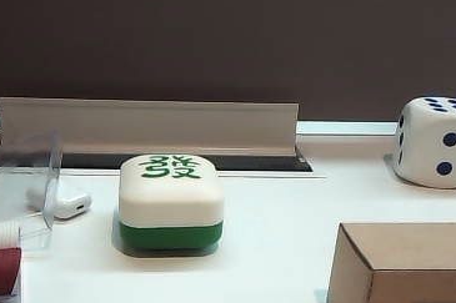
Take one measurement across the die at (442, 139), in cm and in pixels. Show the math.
True size ≈ 10.1 cm
Endpoints: (433, 186), (451, 98)
Size in pixels = sqrt((451 - 433)^2 + (186 - 98)^2) = 90 px
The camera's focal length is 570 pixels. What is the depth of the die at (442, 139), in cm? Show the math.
Depth = focal length * true size / size in pixels = 570 * 10.1 / 90 = 64.0 cm
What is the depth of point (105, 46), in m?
0.692
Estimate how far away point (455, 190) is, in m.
0.619
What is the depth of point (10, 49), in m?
0.686
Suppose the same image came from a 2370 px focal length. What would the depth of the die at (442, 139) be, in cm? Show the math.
Depth = focal length * true size / size in pixels = 2370 * 10.1 / 90 = 266.0 cm
